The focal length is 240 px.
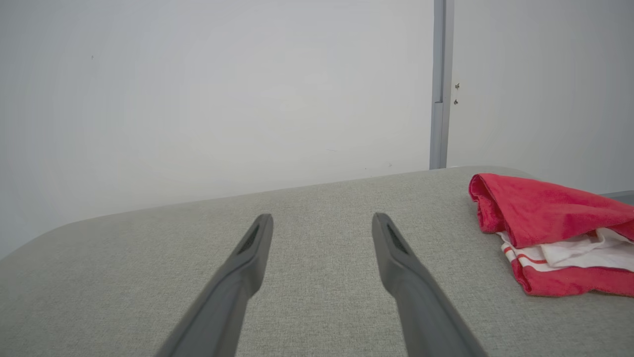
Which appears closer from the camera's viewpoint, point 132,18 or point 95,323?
point 95,323

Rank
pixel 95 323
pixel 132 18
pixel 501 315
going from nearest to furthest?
pixel 501 315, pixel 95 323, pixel 132 18

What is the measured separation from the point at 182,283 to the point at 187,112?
1.451ft

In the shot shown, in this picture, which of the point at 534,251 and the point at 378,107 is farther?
the point at 378,107

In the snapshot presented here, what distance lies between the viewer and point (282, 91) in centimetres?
57.1

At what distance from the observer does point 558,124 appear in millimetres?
649

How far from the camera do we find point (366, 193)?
41.0 cm

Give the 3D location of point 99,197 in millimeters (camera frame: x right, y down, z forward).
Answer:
(-621, 55, 680)

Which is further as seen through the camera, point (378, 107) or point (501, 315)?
point (378, 107)

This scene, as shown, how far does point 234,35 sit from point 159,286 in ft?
1.621

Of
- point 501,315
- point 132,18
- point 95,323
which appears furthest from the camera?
point 132,18

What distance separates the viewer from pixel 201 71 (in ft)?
1.799

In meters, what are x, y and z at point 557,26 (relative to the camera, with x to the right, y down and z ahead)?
(0.583, -0.367, 0.556)

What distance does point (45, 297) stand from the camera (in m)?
0.307

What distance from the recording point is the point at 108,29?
19.50 inches

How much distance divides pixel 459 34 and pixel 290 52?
39.9 cm

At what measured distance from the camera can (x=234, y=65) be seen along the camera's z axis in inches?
21.43

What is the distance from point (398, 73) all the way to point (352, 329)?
53.4 cm

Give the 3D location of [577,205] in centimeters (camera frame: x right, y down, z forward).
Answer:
(28.1, 2.9, 25.2)

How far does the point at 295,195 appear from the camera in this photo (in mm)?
444

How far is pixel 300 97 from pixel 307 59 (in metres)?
0.084

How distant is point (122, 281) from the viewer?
1.001ft

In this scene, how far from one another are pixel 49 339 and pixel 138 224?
227mm
